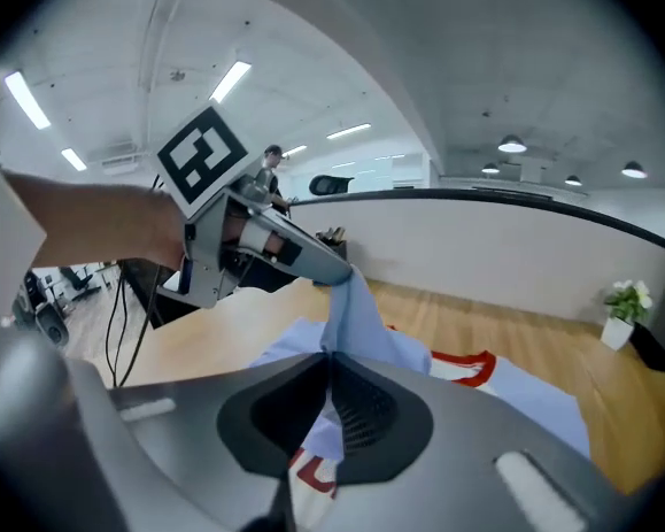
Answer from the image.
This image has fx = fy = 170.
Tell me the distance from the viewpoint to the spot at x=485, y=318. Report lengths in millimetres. It's 290 millimetres away.
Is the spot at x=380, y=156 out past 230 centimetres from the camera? Yes
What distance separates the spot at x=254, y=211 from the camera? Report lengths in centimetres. That's 11.6 centimetres.
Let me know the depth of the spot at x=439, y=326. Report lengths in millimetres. Looks like 297 millimetres.
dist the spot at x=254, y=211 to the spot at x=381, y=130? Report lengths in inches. Looks like 216.2 inches.
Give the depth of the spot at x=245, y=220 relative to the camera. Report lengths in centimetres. Roughly 11.7 centimetres from the viewpoint.
